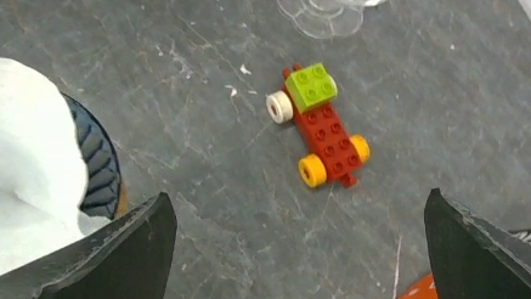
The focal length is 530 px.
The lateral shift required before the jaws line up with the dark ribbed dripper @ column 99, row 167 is 9.1 cm left.
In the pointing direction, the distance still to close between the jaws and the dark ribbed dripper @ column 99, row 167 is 6.0 cm.
